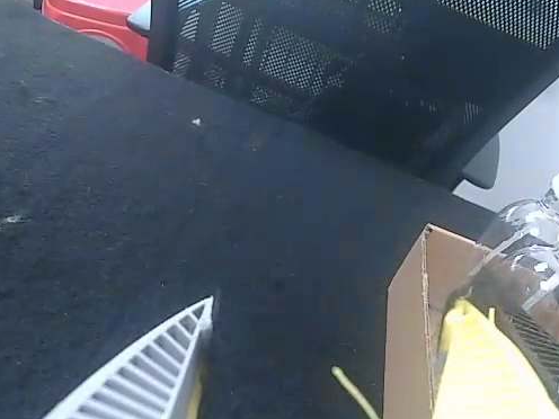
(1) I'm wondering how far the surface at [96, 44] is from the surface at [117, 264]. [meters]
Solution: approx 0.226 m
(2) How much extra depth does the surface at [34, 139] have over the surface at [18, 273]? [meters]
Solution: Around 0.069 m deeper.
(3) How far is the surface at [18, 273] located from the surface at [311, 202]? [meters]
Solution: roughly 0.183 m
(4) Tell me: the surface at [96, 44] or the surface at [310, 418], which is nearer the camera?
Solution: The surface at [310, 418] is in front.
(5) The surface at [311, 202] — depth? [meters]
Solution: 0.343 m, roughly.
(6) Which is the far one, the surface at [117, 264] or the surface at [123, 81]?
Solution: The surface at [123, 81] is more distant.
